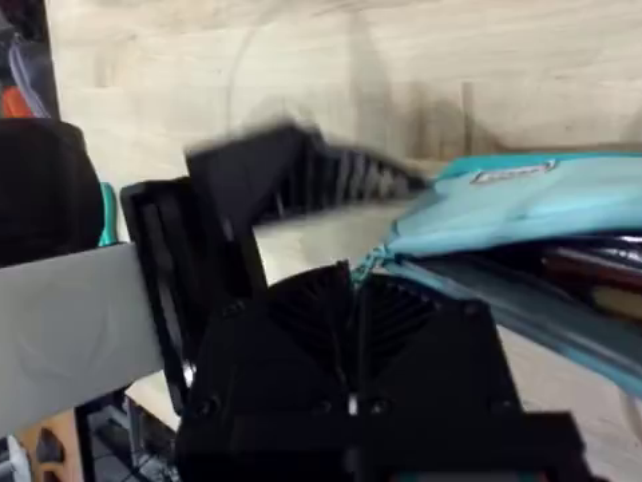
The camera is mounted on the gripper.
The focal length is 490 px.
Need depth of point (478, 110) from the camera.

Somewhere near 273 millimeters.

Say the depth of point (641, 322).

208 millimeters or so.

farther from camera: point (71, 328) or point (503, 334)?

point (503, 334)

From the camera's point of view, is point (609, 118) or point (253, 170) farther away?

I'd go with point (609, 118).

